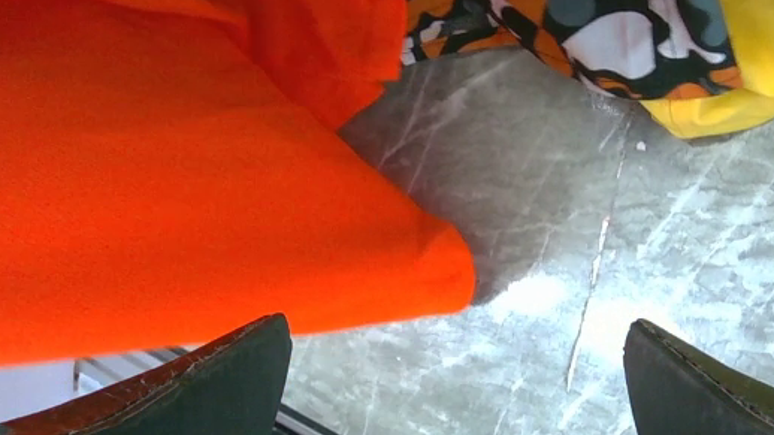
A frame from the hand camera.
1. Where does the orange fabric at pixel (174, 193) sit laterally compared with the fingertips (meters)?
0.106 m left
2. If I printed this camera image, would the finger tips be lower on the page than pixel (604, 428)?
no
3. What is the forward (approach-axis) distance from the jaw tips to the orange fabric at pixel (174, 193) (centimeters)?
7.5 cm
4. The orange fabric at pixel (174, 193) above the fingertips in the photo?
yes
